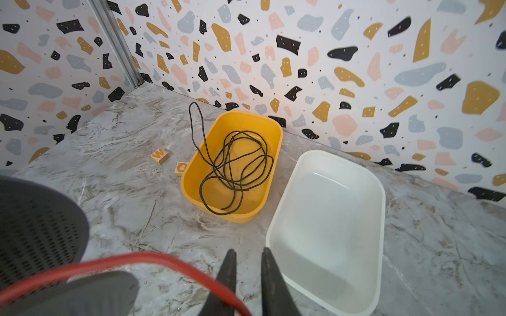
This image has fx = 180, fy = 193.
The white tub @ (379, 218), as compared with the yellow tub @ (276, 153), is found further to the right in the image.
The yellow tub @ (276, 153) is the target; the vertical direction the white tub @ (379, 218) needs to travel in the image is up.
